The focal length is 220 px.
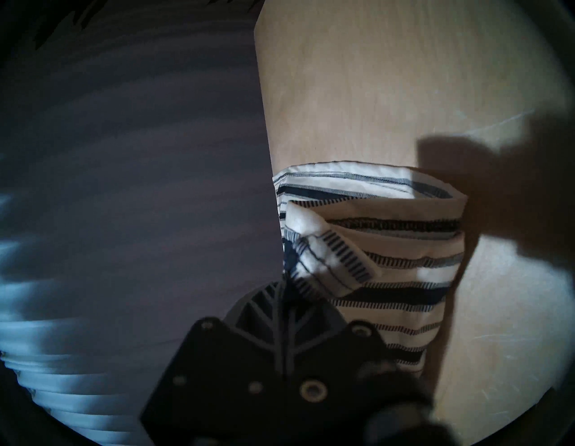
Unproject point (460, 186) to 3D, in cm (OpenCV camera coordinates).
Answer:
(10.6, -2.1, 11.9)

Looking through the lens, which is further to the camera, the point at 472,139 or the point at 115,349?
the point at 115,349

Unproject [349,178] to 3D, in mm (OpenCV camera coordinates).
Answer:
(65, -42, 214)

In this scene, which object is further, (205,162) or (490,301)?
(205,162)

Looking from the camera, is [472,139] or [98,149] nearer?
[472,139]

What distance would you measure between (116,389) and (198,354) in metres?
1.70

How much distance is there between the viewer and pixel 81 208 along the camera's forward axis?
2.603 ft

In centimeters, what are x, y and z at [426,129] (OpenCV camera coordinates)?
(9.4, -6.1, 13.2)

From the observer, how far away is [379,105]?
0.543ft

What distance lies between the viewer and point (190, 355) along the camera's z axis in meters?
0.06

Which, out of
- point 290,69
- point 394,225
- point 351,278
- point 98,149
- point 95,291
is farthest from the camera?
point 95,291

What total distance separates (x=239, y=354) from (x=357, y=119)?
0.676 feet

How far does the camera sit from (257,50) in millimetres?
416

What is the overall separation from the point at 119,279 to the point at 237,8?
51.36 inches

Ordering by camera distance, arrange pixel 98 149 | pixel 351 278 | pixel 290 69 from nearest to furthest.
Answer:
pixel 351 278
pixel 290 69
pixel 98 149

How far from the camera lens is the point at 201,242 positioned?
984mm

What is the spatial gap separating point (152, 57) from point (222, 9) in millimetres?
354

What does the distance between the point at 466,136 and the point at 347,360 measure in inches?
5.21

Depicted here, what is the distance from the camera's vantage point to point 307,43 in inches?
9.41

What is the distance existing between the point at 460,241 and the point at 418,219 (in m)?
0.03

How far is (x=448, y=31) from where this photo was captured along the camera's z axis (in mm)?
94

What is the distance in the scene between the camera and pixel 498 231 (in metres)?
0.10

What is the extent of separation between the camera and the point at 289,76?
30.8 cm
